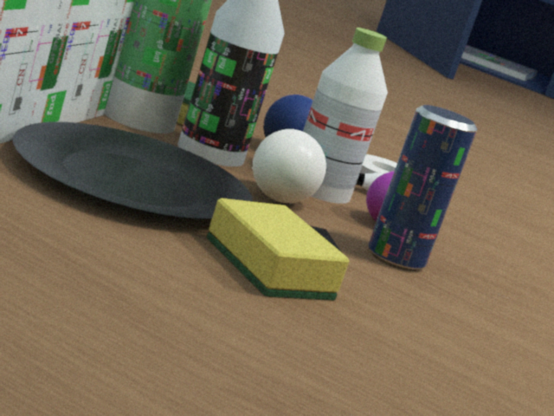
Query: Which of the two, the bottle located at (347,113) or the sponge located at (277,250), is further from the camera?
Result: bottle
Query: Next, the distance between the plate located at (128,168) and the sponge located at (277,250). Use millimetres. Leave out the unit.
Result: 225
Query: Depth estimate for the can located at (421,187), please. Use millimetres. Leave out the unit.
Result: 901
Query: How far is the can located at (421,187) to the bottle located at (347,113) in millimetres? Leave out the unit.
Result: 152
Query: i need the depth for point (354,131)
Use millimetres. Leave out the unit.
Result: 1031
